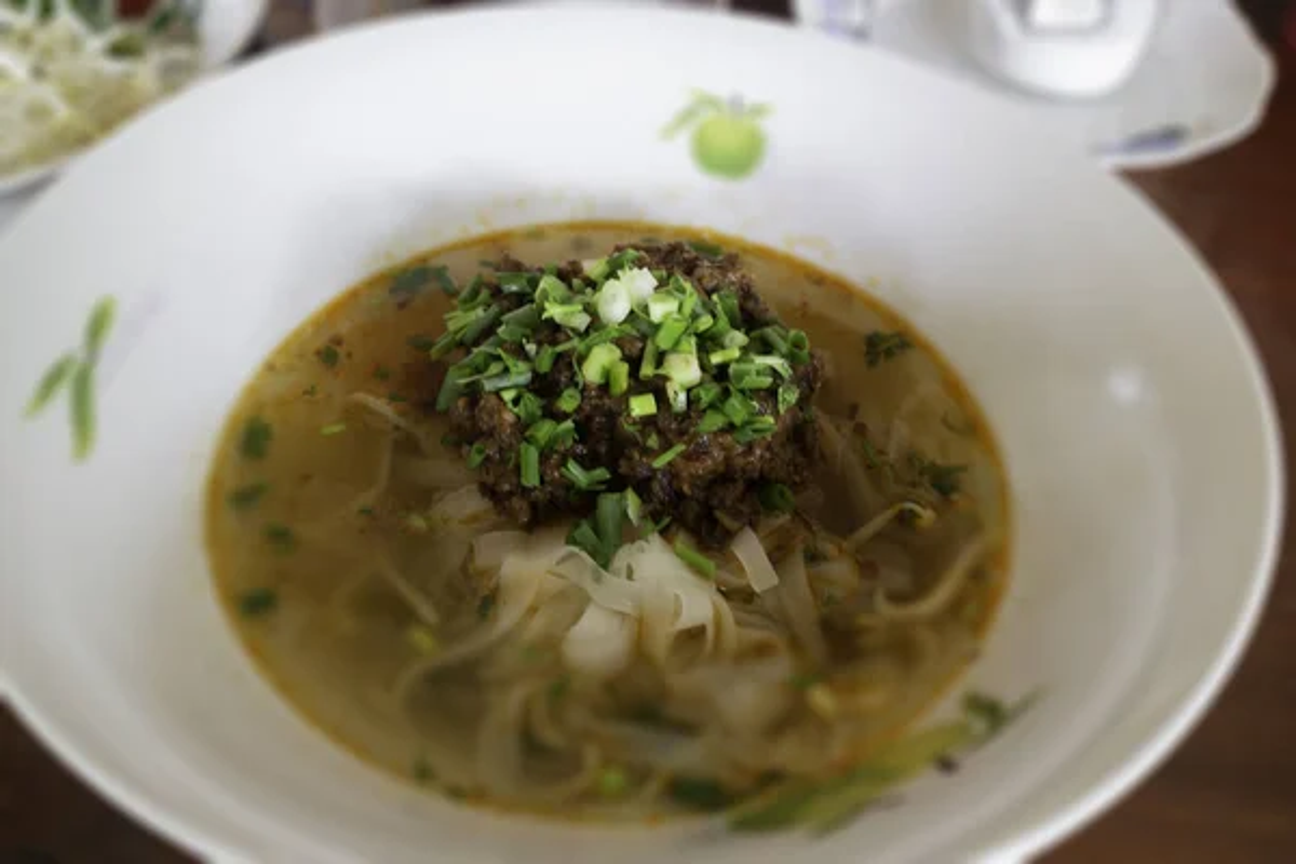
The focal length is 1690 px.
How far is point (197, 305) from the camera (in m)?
0.316
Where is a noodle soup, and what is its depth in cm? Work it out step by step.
Location: (623, 554)
Edge pixels: (214, 489), (1005, 567)
Apparent span = √((1005 − 214)² + (567 − 489)²) = 795 px
Real span ≈ 14.0 cm
Depth = focal length × real span / apparent span = 1690 × 14.0 / 795 = 29.8 cm
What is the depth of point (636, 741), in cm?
27.7
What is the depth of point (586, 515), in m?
0.302
